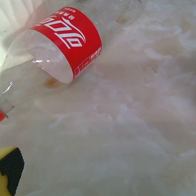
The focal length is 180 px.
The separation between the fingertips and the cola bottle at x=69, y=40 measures 4.3 in.
